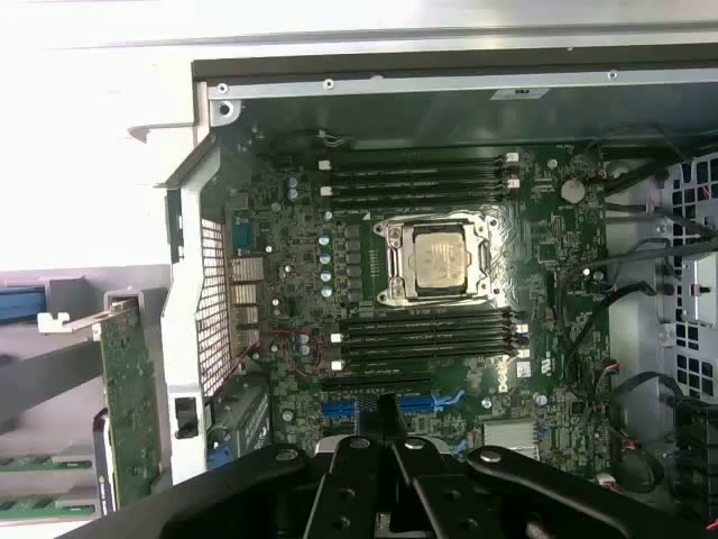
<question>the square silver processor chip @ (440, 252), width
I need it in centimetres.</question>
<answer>It measures about 4.1 cm.</answer>
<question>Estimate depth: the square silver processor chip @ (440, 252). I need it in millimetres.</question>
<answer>Maybe 355 mm.</answer>
